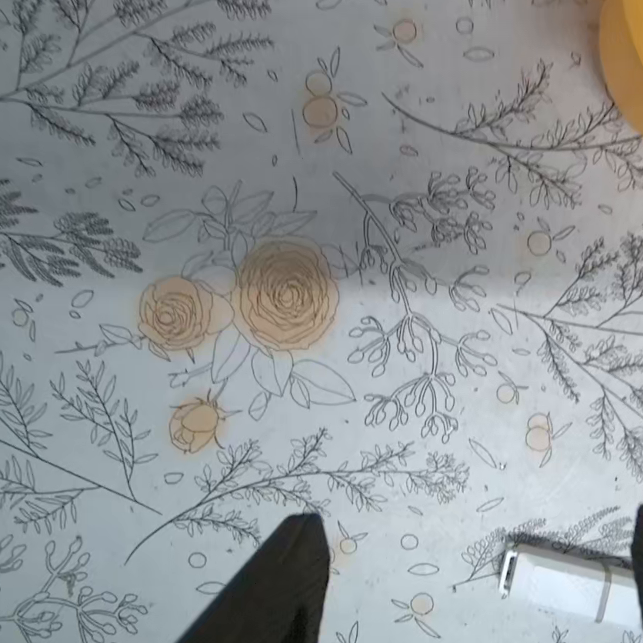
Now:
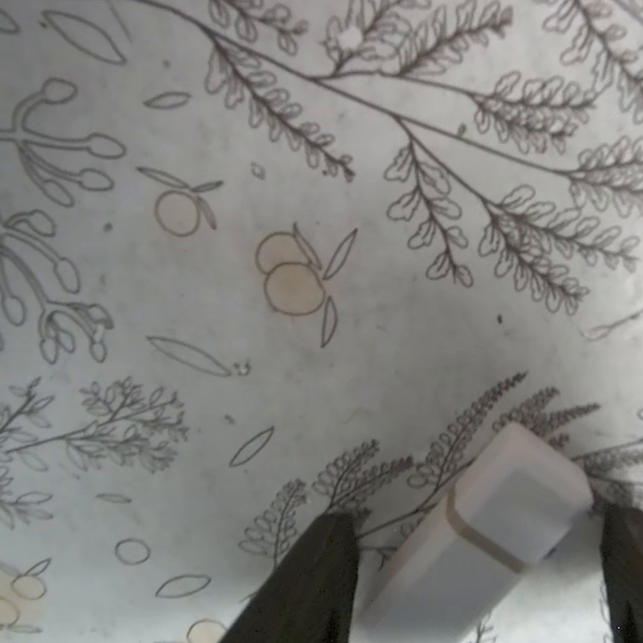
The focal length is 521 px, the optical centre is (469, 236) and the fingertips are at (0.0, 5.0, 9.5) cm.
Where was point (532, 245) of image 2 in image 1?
[637, 451]
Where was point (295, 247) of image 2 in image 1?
[545, 421]
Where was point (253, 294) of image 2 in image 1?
[520, 435]
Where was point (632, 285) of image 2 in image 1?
out of view
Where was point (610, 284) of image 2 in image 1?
out of view
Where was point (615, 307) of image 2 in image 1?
out of view
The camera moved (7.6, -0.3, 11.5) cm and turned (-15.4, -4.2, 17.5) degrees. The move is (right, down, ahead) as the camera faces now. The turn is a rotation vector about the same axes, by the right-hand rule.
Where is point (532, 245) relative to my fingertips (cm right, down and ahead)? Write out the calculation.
Same point in image 1: (637, 451)
Lens distortion: small
With the camera's turn undone = (637, 451) rotated by (15.4, 4.2, -17.5) degrees = (704, 243)
Parallax in x = 704 - 532 = 172 px
Pixels from centre = 704 - 469 = 235 px
Depth = (focal length · move right - pixels from centre · move ahead) / parallax = (521 · 7.6 - 235 · 11.5) / 172 = (3959.6 - 2702.5) / 172 = 1257.1 / 172 = 7.3 cm
Right of the camera = (x - centre x) · depth / focal length = (532 - 469) · 7.3 / 521 = 0.9 cm
Down from the camera = (y - centre y) · depth / focal length = (245 - 236) · 7.3 / 521 = 0.1 cm
From the fingertips = (right, down, depth) - fingertips = (0.9, 0.1, 7.3) - (0.0, 5.0, 9.5) = (0.9, -4.9, -2.2) cm
Would closing now pinch that exact spot? no
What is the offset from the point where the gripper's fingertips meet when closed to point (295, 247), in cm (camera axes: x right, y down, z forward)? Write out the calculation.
Same point in image 1: (545, 421)
Lens distortion: small
With the camera's turn undone = (545, 421) rotated by (15.4, 4.2, -17.5) degrees = (609, 242)
Parallax in x = 609 - 295 = 314 px
Pixels from centre = 609 - 469 = 140 px
Depth = (focal length · move right - pixels from centre · move ahead) / parallax = (521 · 7.6 - 140 · 11.5) / 314 = (3959.6 - 1610) / 314 = 2349.6 / 314 = 7.5 cm
Right of the camera = (x - centre x) · depth / focal length = (295 - 469) · 7.5 / 521 = -2.5 cm
Down from the camera = (y - centre y) · depth / focal length = (247 - 236) · 7.5 / 521 = 0.2 cm
From the fingertips = (right, down, depth) - fingertips = (-2.5, 0.2, 7.5) - (0.0, 5.0, 9.5) = (-2.5, -4.8, -2.0) cm
Would closing now pinch that exact spot? no
